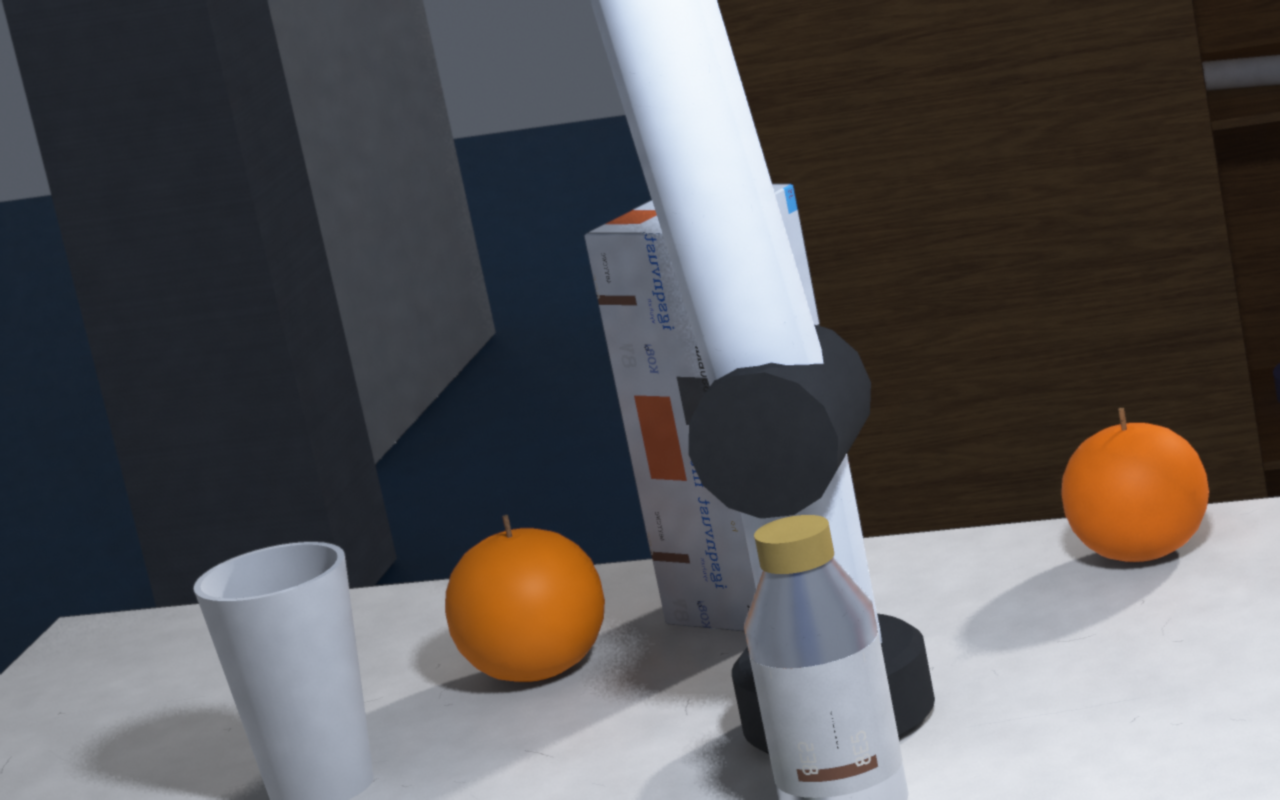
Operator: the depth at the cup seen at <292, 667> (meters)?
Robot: Around 1.46 meters
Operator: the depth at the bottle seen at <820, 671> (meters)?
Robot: Around 1.34 meters
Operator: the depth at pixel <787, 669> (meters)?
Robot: Around 1.34 meters
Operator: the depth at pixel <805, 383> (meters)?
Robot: Around 1.38 meters
